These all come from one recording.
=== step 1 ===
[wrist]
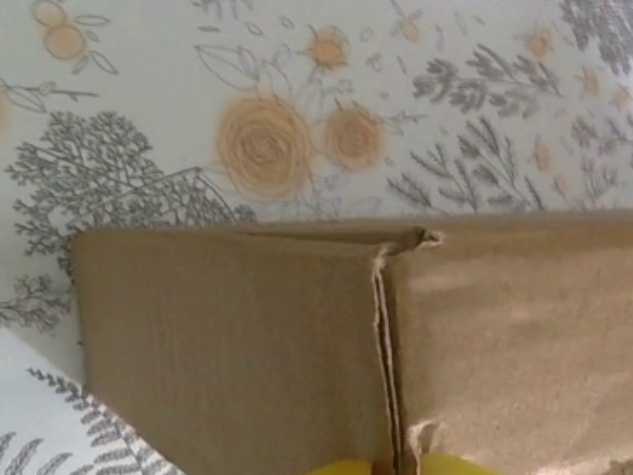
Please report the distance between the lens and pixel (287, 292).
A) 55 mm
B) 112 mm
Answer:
B)
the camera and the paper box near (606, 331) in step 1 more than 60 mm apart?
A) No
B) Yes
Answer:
B)
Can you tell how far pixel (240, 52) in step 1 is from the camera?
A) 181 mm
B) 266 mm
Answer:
B)
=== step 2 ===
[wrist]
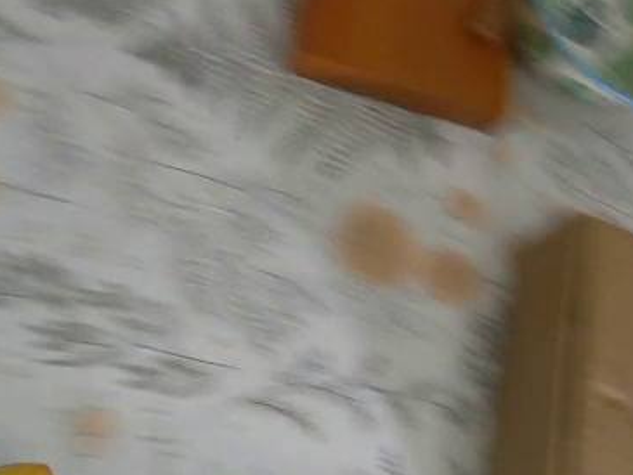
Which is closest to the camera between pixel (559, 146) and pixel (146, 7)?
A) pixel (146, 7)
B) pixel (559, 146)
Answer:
A)
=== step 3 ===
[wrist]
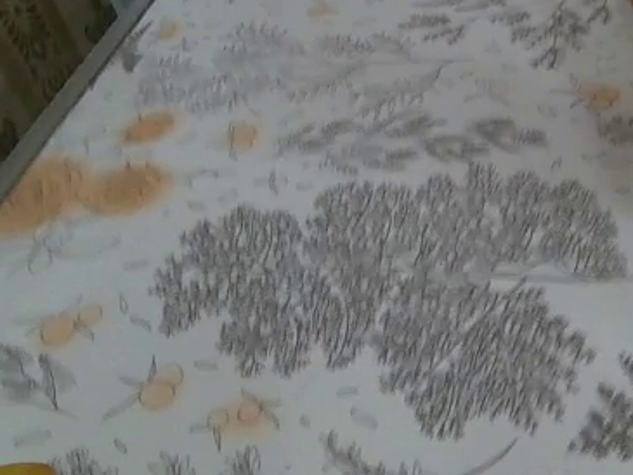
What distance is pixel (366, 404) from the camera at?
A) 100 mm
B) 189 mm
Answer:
B)
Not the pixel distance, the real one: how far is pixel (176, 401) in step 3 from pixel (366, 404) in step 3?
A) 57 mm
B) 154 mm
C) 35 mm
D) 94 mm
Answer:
A)
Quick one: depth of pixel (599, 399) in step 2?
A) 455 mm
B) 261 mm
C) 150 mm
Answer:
B)
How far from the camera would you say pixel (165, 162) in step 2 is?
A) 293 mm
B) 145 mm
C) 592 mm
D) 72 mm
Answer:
A)
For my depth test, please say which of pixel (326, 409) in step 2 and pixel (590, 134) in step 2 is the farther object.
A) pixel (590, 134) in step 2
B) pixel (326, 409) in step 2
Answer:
A)
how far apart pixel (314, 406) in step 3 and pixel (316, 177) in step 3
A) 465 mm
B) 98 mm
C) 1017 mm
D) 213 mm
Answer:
B)
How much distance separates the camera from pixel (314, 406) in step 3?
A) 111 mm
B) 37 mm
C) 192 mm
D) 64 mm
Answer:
C)
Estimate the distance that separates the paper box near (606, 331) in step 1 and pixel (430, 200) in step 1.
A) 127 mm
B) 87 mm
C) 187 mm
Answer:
C)
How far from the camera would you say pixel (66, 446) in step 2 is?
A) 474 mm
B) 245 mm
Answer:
B)
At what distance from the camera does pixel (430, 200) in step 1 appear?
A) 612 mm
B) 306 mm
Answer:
B)
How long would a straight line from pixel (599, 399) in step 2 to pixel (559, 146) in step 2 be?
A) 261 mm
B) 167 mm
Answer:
B)
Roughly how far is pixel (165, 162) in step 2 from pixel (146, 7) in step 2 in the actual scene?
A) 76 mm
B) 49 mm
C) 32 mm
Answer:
A)
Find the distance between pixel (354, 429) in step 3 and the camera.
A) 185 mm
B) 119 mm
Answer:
A)
